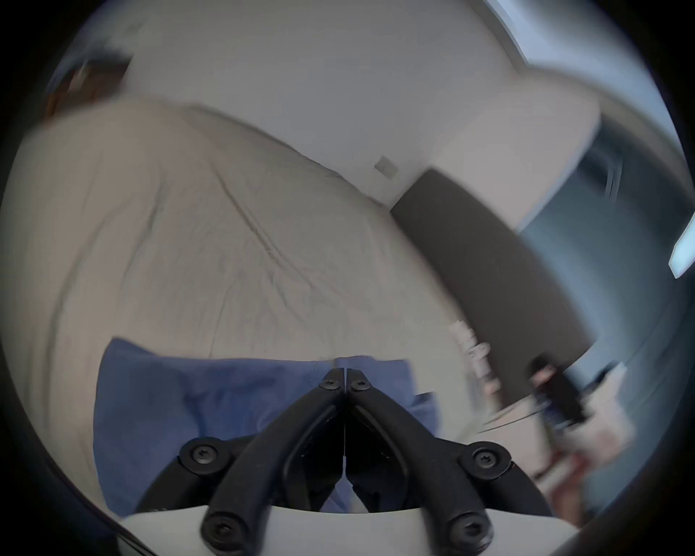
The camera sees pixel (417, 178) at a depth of 142.7 centimeters.
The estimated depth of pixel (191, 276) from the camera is 20.9 centimeters.
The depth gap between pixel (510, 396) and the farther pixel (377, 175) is 76.1 centimeters.
